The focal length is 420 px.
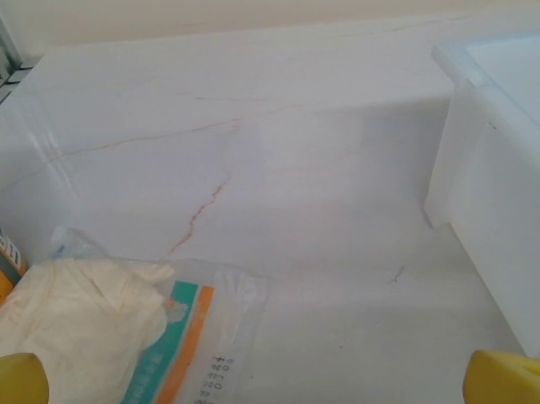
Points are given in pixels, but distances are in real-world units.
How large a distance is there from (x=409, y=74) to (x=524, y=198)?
202mm

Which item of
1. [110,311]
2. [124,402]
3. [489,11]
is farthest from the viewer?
[489,11]

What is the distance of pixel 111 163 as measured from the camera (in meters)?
0.274

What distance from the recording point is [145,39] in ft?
1.361

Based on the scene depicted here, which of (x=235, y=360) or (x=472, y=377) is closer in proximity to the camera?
(x=472, y=377)

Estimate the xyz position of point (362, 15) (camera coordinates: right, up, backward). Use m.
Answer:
(0.088, 0.179, -0.414)

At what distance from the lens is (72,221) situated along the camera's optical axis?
237 millimetres

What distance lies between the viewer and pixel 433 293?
7.35 inches

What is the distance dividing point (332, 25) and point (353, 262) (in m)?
0.277

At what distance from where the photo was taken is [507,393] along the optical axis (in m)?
0.079

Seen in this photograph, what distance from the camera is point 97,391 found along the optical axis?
16.0 centimetres

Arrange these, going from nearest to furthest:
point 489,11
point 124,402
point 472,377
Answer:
point 472,377 → point 124,402 → point 489,11

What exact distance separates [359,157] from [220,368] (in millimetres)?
151

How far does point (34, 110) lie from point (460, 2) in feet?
1.300

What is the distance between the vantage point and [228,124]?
29.6 centimetres

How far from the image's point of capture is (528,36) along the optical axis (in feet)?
0.607

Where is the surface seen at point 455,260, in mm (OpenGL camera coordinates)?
(86, -28, -199)

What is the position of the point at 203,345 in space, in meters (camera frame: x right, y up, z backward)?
(-0.028, -0.061, -0.173)

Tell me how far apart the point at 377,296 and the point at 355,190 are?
70 millimetres

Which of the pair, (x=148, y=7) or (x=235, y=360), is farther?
(x=148, y=7)

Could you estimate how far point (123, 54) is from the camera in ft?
1.294

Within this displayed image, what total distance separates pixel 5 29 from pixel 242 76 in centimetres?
27.9

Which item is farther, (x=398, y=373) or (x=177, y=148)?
(x=177, y=148)
